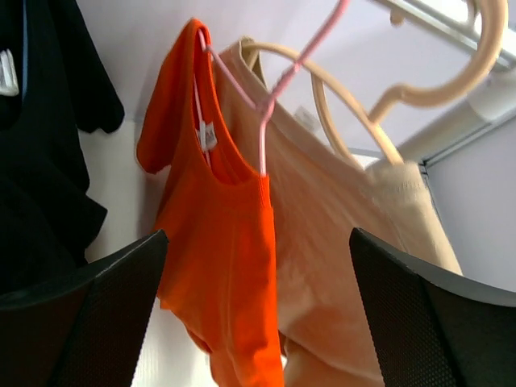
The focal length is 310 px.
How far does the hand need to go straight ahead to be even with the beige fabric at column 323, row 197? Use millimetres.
80 mm
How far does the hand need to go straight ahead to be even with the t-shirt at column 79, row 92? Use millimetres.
331 mm
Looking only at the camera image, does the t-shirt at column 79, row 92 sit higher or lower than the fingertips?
Higher
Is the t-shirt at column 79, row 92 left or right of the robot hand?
Left
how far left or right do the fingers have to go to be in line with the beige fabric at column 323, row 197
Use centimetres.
Right: 5.7 cm
